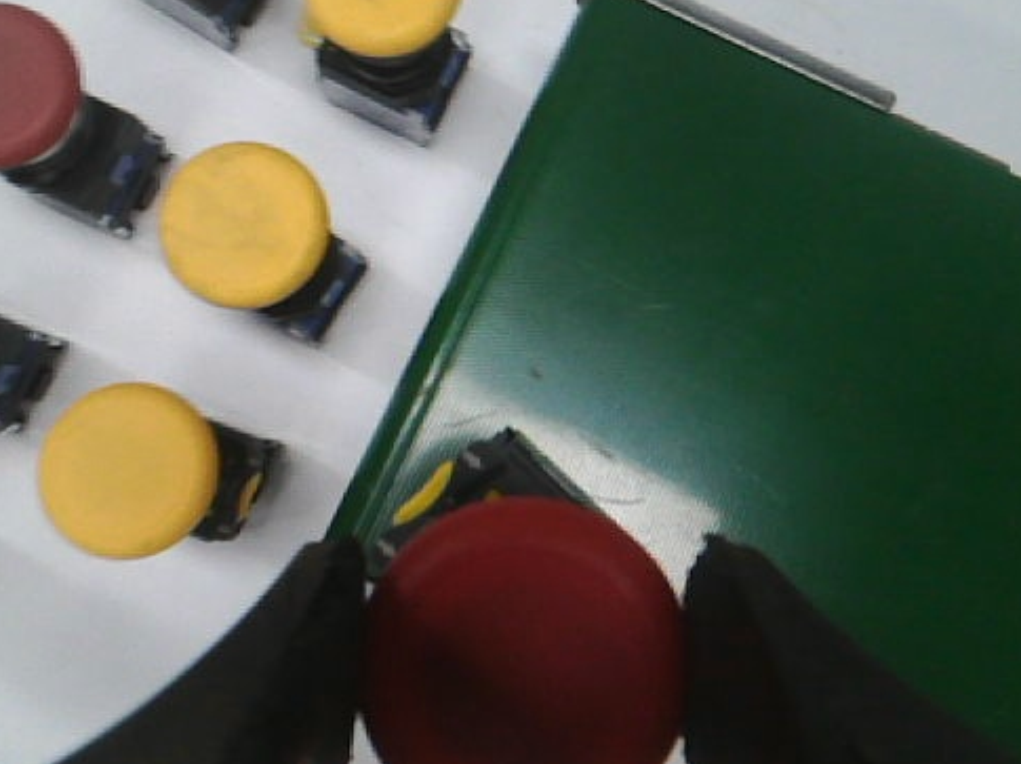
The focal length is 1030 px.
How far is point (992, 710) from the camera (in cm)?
23.8
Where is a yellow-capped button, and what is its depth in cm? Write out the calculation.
Location: (131, 455)
Edge pixels: (41, 470), (217, 470)
Size in the image = 217 - 41 = 176 px
Physical size: about 3.7 cm
Distance from the camera = focal length * physical size / size in the image = 1030 * 3.7 / 176 = 21.7 cm
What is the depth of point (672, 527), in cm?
23.8
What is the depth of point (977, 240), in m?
0.249
